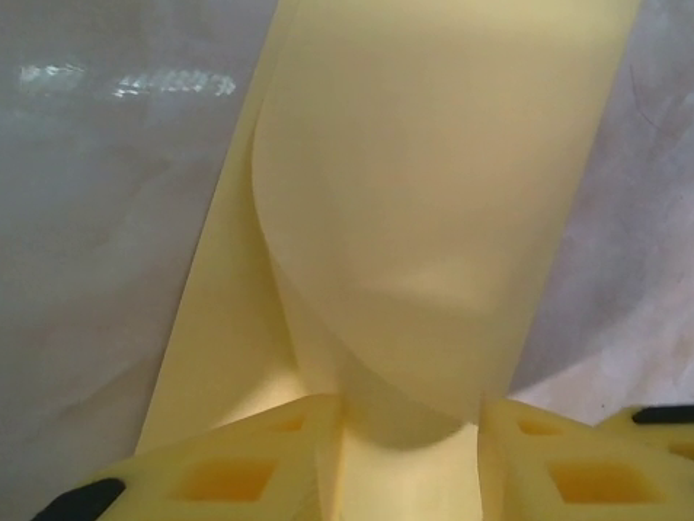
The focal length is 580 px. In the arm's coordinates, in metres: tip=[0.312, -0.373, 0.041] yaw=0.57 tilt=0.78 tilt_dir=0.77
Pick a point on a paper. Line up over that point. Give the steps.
Paper: pixel (447, 124)
Going straight down, the gripper lands at: (331, 367)
Error right in the image ≈ 0.031 m
Error up in the image ≈ 0.043 m
Image right, in the arm's axes = (cos(yaw), sin(yaw)) = (cos(0.57), sin(0.57)) = (0.842, 0.540)
Image up, in the arm's axes = (-sin(yaw), cos(yaw)) = (-0.540, 0.842)
Move = error right × image right + error up × image up = 0.031 × (0.842, 0.540) + 0.043 × (-0.540, 0.842) = (0.003, 0.053) m
Goal = tip + move = (0.312, -0.373) + (0.003, 0.053) = (0.315, -0.320) m
Distance to move = √(0.003² + 0.053²) = 0.053 m
Lined up already (within 0.02 m)? 0.053 ≥ 0.02, so no
